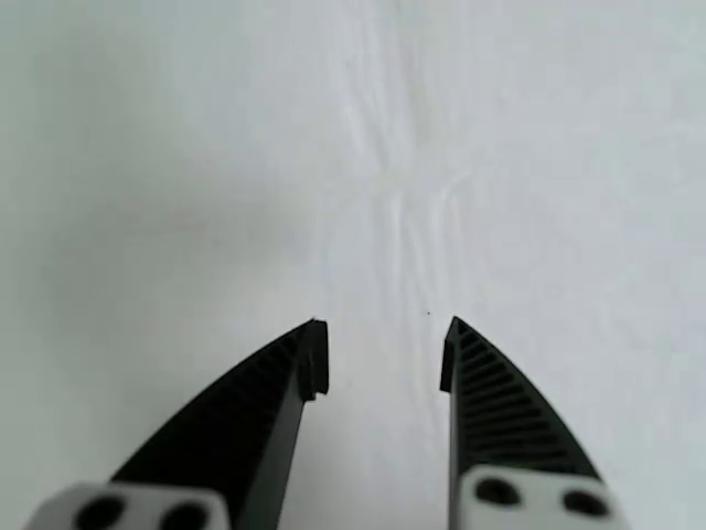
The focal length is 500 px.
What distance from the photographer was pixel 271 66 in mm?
204

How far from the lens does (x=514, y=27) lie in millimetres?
187

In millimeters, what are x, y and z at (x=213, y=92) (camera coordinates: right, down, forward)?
(-53, -69, 210)

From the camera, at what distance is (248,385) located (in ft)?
0.346

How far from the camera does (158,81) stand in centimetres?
21.3

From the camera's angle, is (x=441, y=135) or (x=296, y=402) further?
(x=441, y=135)

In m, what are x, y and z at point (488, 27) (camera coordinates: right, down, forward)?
(0.055, -0.087, 0.189)

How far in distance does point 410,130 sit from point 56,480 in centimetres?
25.0

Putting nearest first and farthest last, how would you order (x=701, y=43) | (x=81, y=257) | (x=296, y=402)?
(x=296, y=402), (x=701, y=43), (x=81, y=257)

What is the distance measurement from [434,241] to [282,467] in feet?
0.414

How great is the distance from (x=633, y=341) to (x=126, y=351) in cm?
22.3

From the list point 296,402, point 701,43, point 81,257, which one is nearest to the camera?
point 296,402

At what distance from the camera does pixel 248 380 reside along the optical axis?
10.7 centimetres

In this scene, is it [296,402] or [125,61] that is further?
[125,61]

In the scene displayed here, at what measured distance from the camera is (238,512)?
0.075 m

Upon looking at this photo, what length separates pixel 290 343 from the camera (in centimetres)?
12.2

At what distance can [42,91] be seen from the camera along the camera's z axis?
22.3cm

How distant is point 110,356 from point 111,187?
81 millimetres

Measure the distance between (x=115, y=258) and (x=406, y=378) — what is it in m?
0.143

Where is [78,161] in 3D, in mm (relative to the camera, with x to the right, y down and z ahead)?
(-118, -43, 226)

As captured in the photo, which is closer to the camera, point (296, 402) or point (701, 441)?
point (296, 402)

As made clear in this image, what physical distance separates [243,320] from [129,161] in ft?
0.283

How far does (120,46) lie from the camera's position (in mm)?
213
